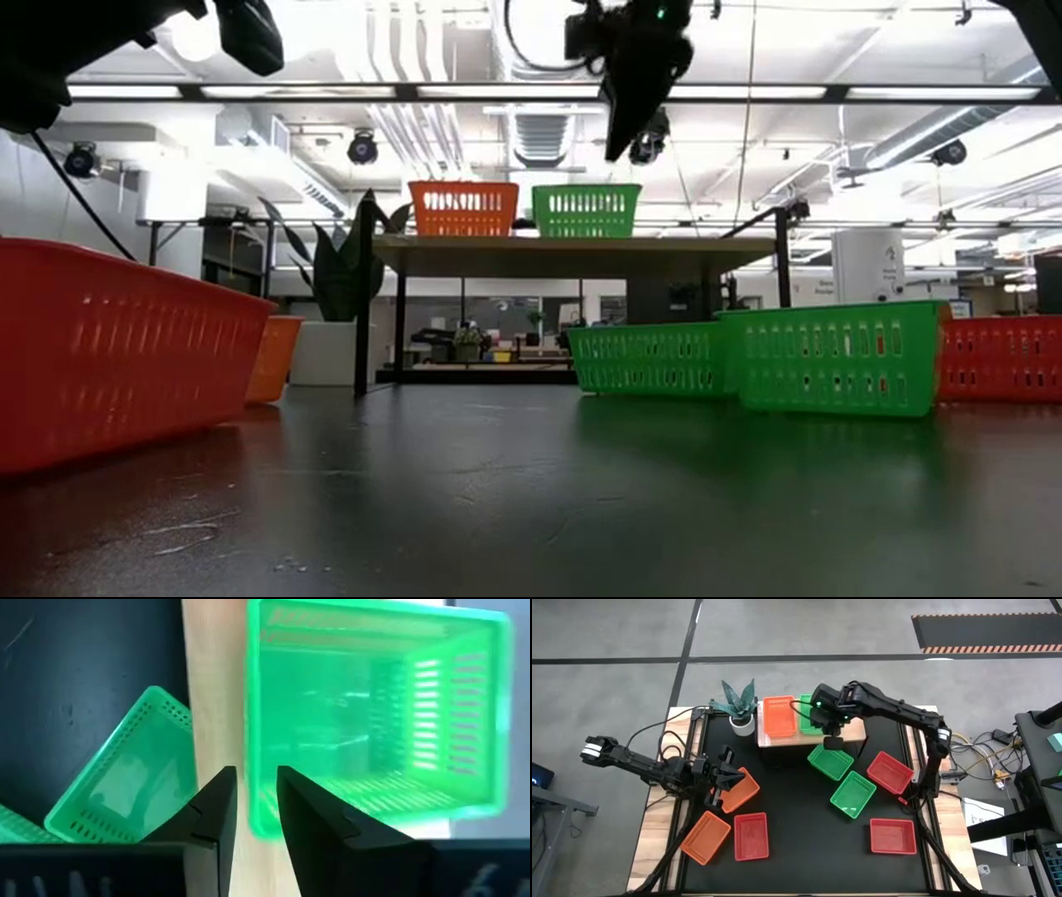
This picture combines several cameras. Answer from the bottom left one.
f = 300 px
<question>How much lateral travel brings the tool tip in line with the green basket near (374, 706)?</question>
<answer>9.9 cm to the right</answer>
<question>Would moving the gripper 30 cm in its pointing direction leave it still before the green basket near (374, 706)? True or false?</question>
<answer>false</answer>
